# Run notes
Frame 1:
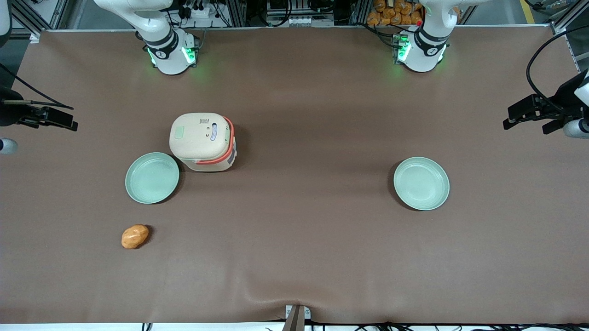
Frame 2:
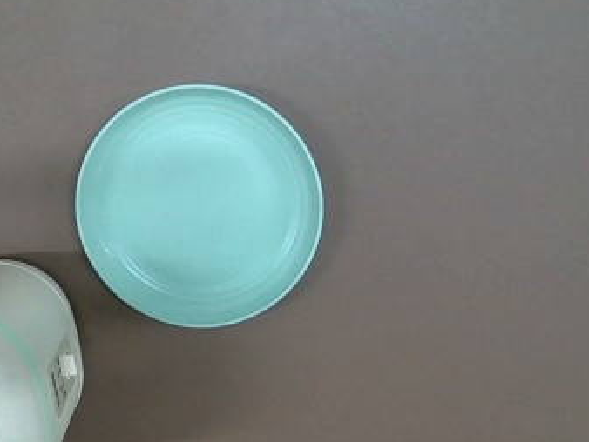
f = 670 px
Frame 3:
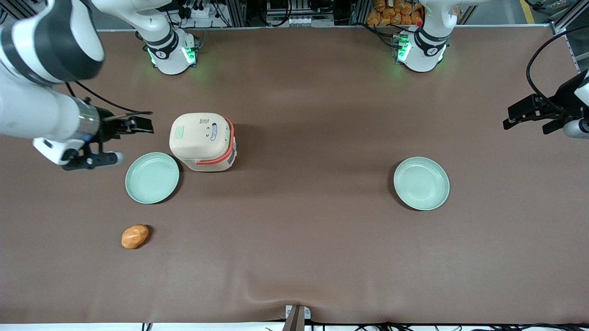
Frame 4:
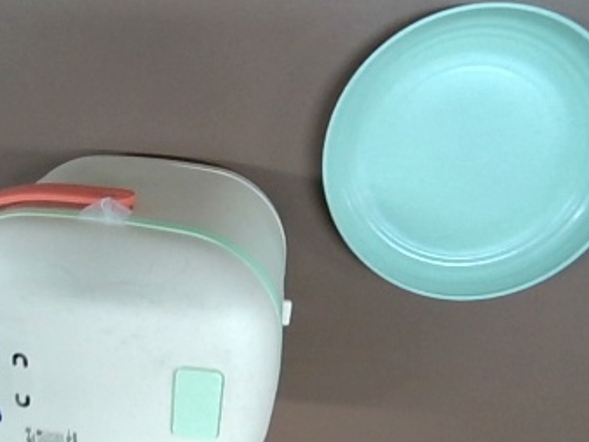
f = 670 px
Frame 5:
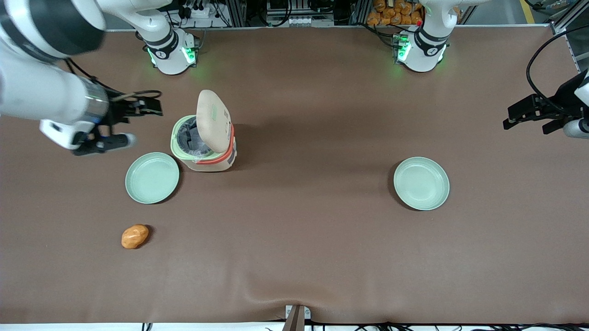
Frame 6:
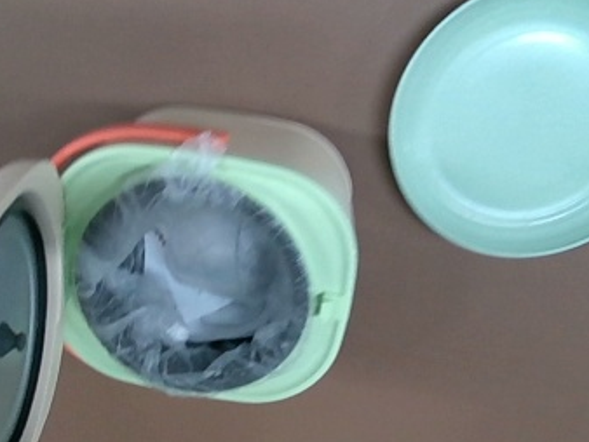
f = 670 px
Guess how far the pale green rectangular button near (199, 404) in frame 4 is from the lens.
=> 34.2 centimetres
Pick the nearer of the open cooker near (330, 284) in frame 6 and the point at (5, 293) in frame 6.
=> the point at (5, 293) in frame 6
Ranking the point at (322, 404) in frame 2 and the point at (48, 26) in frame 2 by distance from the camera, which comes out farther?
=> the point at (322, 404) in frame 2
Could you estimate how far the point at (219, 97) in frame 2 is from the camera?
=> 53.5 centimetres
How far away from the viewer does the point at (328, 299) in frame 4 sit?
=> 52.2 centimetres
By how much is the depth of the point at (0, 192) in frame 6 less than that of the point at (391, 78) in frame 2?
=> 26.1 centimetres
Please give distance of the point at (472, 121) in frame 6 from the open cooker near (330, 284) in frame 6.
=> 19.3 centimetres
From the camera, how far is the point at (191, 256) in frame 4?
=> 33.3 centimetres
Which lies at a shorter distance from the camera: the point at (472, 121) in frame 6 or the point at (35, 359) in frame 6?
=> the point at (35, 359) in frame 6
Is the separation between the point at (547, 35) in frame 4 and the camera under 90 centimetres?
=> yes
